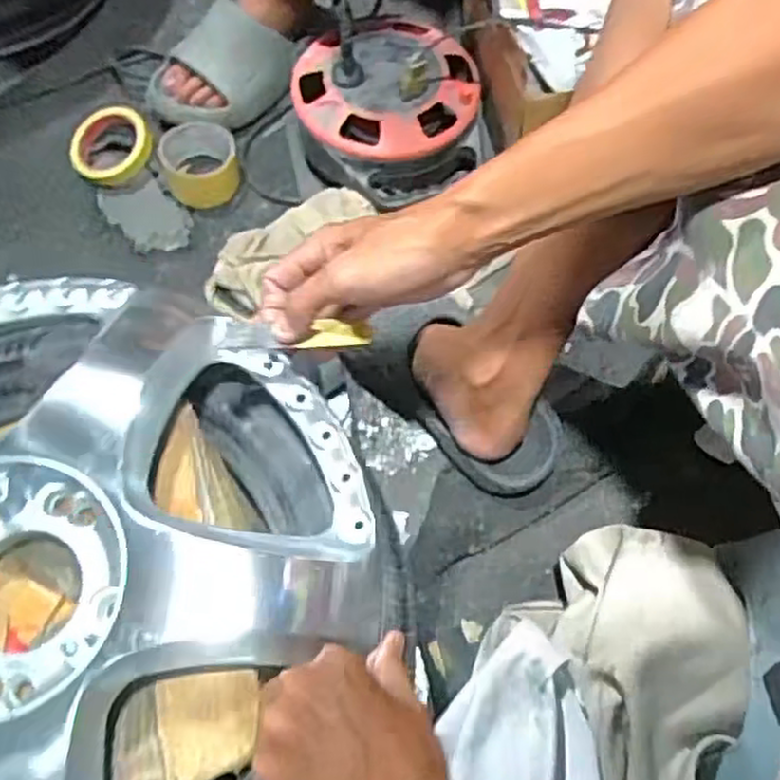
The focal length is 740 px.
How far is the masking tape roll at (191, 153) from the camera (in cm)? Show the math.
Edge pixels: (198, 122), (198, 209)
Actual size ≈ 10.1 cm
Size in the image = 209 − 122 = 87 px
Depth = focal length × actual size / size in the image = 740 × 10.1 / 87 = 85.9 cm
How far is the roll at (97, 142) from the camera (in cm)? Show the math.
Edge pixels: (69, 146), (153, 146)
Actual size ≈ 10.1 cm
Size in the image = 153 − 69 = 84 px
Depth = focal length × actual size / size in the image = 740 × 10.1 / 84 = 89.0 cm
